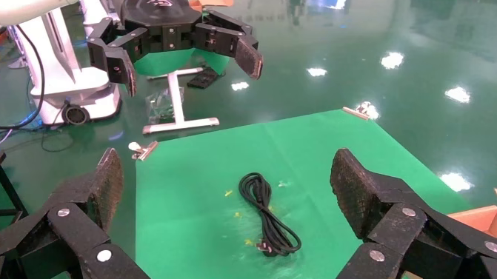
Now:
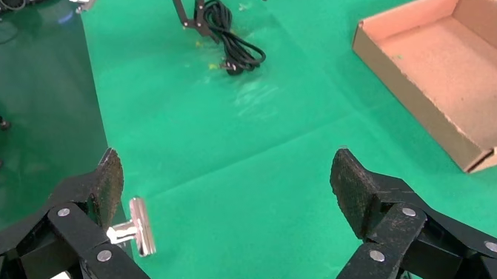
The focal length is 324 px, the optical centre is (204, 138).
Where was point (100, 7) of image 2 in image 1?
[154, 157]
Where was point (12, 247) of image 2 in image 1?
on the gripper
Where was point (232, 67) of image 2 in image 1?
[268, 249]
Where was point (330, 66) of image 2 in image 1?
hidden
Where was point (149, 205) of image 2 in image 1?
out of view
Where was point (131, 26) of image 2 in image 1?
[178, 184]
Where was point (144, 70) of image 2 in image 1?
[183, 233]
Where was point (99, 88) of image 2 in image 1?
[139, 243]
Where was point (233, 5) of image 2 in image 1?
[274, 181]
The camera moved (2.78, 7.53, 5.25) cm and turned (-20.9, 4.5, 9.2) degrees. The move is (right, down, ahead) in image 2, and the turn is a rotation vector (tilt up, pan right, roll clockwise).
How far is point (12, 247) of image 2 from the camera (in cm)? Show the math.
In image 1: it moves with the camera, so can't triangulate
Estimated depth: about 8.6 cm
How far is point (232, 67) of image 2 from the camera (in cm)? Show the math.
In image 1: (268, 249)
Lens distortion: small
Corrected for the turn = (268, 249) rotated by (20.9, -4.5, -9.2) degrees = (246, 118)
Disparity in y = 118 - 67 = 51 px
Pixels from centre = 118 - 138 = -20 px
Depth = (focal length * move down - pixels from centre * move ahead) / disparity = (324 * 7.53 - (-20) * 5.25) / 51 = (2439.72 - (-105)) / 51 = 2544.72 / 51 = 49.9 cm
